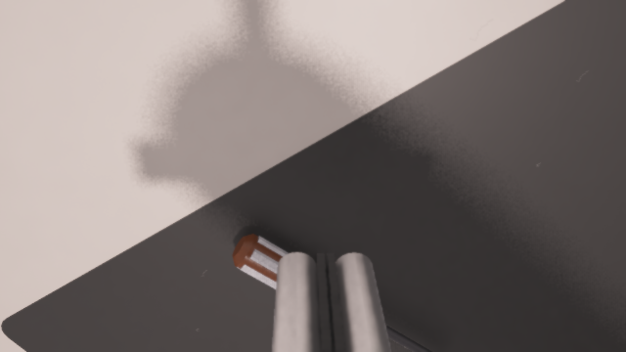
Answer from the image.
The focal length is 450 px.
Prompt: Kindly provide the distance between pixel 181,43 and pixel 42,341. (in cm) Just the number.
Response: 18.5

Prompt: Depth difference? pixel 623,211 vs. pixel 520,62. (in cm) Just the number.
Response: 3.2

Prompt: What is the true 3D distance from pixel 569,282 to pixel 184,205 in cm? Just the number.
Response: 19.1

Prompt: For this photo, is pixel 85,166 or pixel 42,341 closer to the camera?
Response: pixel 85,166

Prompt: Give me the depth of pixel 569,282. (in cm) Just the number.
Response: 22.2

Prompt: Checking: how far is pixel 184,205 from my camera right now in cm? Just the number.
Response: 20.1

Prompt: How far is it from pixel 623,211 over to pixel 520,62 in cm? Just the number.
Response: 9.1

